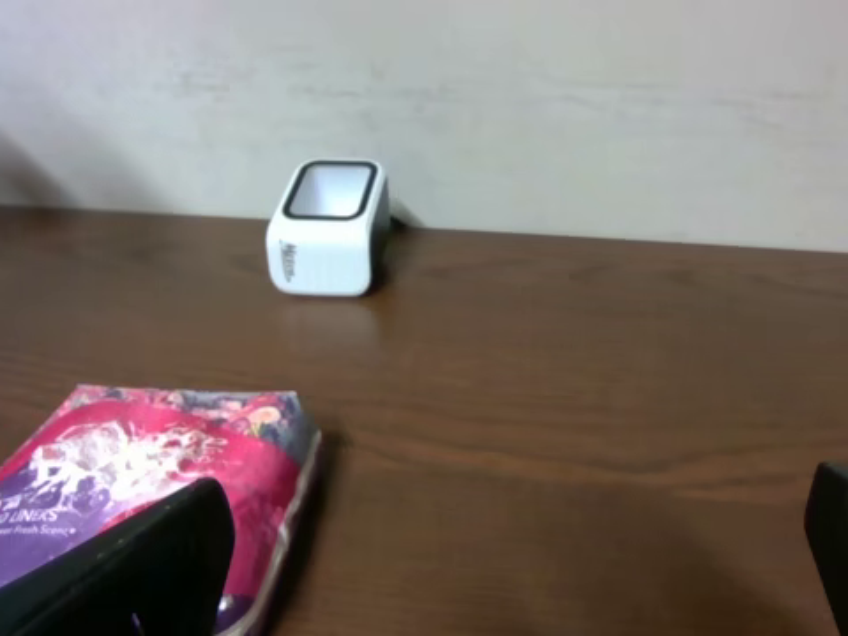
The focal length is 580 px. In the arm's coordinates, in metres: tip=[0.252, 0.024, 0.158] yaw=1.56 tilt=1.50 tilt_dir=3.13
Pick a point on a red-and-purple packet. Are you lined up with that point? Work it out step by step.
Red-and-purple packet: at (129, 442)
Going straight down, the gripper lands: below the picture
Error right in the picture ≈ -0.170 m
Error up in the picture ≈ 0.128 m
Picture right, in the arm's axes = (cos(yaw), sin(yaw)) = (cos(1.56), sin(1.56)) = (0.011, 1.000)
Picture up, in the arm's axes = (-sin(yaw), cos(yaw)) = (-1.000, 0.011)
Move = error right × picture right + error up × picture up = -0.170 × (0.011, 1.000) + 0.128 × (-1.000, 0.011) = (-0.130, -0.169) m
Target = tip + move = (0.252, 0.024) + (-0.130, -0.169) = (0.122, -0.145) m
Distance to move = √((-0.130)² + (-0.169)²) = 0.213 m
Lined up (within 0.02 m)? 0.213 ≥ 0.02, so no
